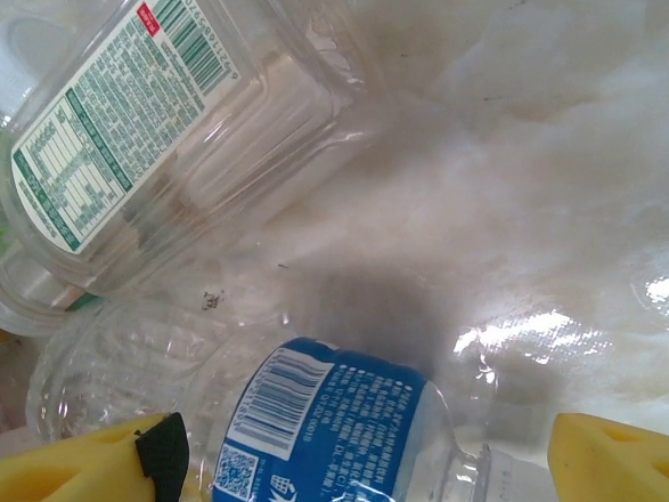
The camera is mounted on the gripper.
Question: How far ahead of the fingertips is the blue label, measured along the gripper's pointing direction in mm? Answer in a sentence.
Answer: To be level with the blue label, the gripper must still advance 11 millimetres.

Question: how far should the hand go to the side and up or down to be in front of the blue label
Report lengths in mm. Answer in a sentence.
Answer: Getting the TCP in line with the blue label takes 13 millimetres to the left and 16 millimetres down.

